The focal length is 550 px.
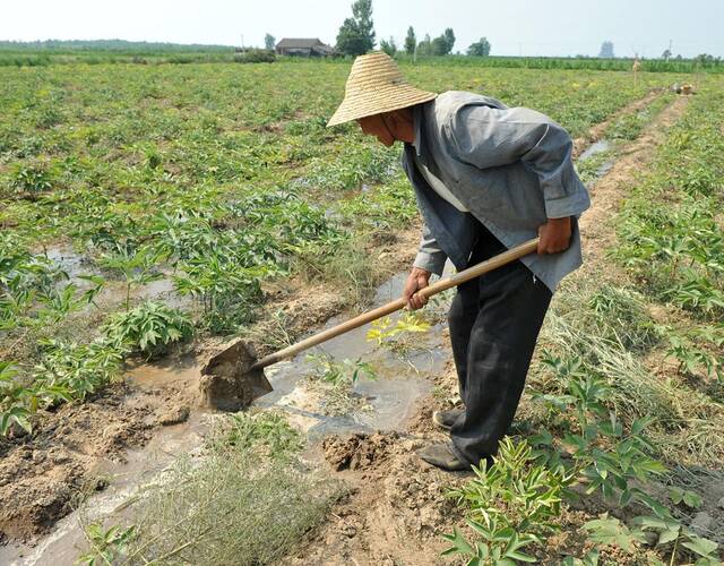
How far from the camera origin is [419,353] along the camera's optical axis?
3584 millimetres

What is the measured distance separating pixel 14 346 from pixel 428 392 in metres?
2.45

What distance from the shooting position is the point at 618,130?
12000 millimetres

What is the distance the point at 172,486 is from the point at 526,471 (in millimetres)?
1473

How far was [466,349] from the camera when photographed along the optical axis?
2.52 m

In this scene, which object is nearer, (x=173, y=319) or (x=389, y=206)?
(x=173, y=319)

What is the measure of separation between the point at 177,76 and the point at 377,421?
24.2 metres

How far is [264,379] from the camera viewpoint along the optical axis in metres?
3.05

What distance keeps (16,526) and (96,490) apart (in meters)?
0.31

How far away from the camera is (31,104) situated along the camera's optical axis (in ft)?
41.9

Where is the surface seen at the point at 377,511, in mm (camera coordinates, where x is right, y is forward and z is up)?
(63, 2264, -934)

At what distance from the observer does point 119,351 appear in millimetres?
3199

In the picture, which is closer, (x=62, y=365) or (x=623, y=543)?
(x=623, y=543)

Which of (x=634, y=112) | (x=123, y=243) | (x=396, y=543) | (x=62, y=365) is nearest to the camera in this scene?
(x=396, y=543)

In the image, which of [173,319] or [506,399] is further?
[173,319]

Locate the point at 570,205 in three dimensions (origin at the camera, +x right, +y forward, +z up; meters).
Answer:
(0.70, 1.86, 0.26)

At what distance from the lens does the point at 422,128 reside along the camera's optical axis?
2.00m

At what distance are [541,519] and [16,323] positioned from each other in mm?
3042

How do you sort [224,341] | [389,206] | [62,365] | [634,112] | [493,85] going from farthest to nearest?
[493,85] → [634,112] → [389,206] → [224,341] → [62,365]

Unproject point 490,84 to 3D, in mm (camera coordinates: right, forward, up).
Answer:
(5526, 23781, 8545)

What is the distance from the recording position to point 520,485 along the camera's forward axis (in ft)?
6.48

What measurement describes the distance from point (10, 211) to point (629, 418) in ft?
18.2

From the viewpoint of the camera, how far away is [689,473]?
2.41 metres
